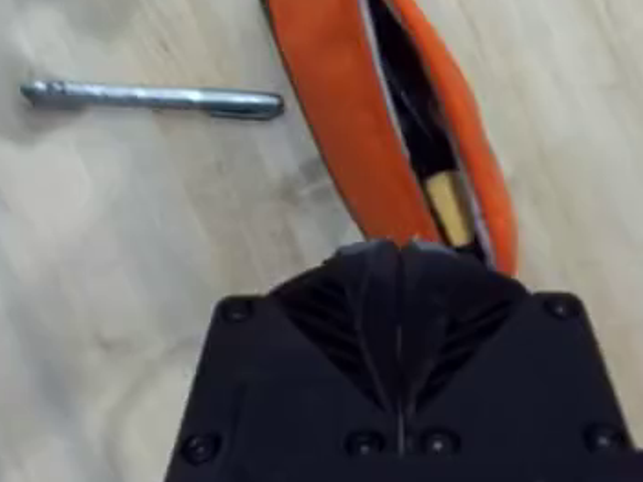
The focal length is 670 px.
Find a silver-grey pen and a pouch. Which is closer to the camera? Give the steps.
Silver-grey pen: pixel (233, 103), depth ~ 38.1 cm
Pouch: pixel (383, 92), depth ~ 30.4 cm
Depths: 30.4 < 38.1
Closer to the camera: pouch
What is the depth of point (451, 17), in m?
0.41
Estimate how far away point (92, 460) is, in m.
0.36
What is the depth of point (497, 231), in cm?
31.8
